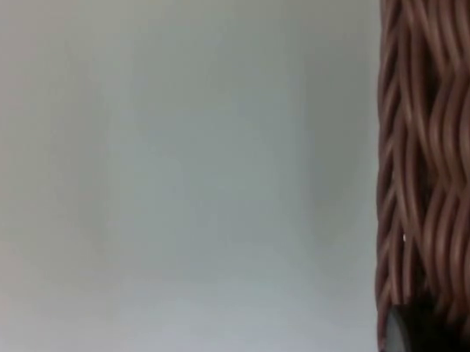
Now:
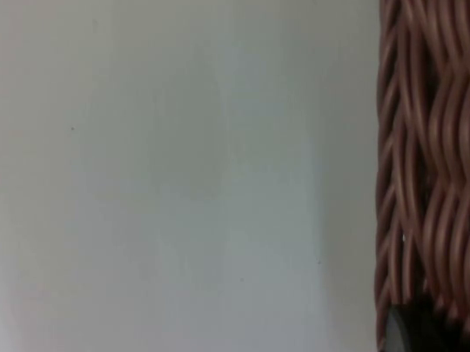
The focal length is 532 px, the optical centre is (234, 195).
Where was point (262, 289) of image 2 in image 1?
out of view
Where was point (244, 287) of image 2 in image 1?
out of view
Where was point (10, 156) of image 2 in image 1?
out of view
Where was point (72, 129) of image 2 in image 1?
out of view
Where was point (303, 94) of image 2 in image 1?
out of view
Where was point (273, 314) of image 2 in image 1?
out of view
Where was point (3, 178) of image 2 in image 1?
out of view
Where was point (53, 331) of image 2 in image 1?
out of view
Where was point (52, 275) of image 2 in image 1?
out of view
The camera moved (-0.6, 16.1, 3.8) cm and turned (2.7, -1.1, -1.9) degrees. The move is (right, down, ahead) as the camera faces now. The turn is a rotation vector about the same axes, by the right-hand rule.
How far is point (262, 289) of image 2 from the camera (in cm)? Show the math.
Same point in image 1: out of view, so can't triangulate
Depth by eye ≈ 25.4 cm
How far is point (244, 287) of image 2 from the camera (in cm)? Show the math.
Same point in image 1: out of view, so can't triangulate
Depth by eye ≈ 25.0 cm
